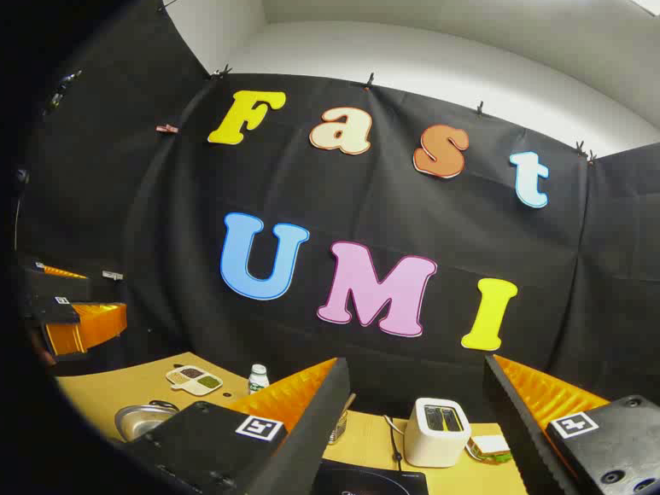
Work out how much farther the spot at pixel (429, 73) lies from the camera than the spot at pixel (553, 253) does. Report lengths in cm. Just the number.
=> 45.4
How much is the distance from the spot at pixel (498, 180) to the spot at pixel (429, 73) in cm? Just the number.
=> 96.3
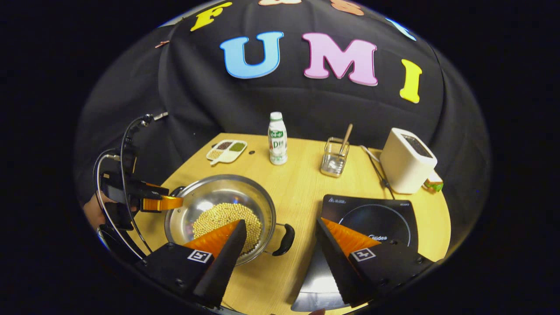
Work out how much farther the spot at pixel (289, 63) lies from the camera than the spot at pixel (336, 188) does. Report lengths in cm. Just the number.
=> 10.5
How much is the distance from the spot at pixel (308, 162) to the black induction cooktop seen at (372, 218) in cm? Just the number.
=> 34.5
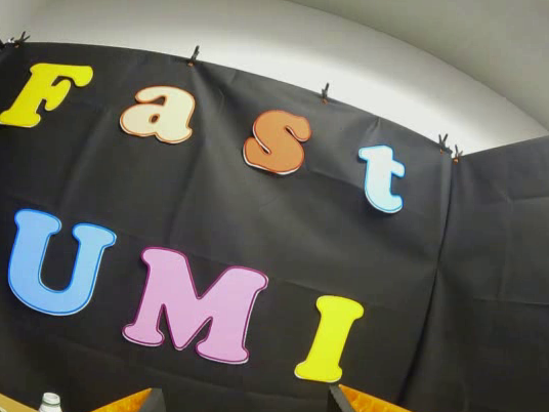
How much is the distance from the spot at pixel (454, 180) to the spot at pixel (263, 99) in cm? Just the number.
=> 82.1
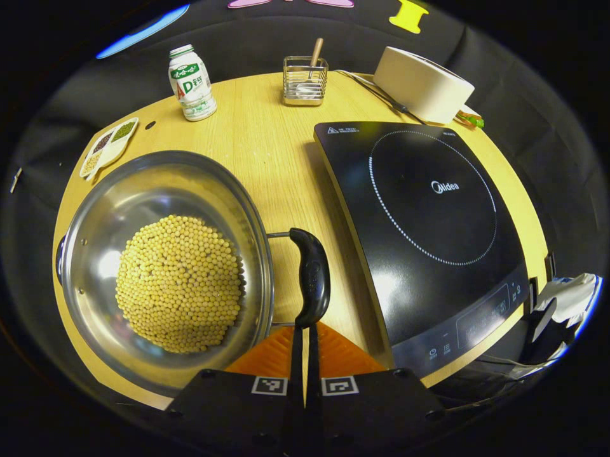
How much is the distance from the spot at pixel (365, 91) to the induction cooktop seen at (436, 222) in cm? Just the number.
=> 39.7
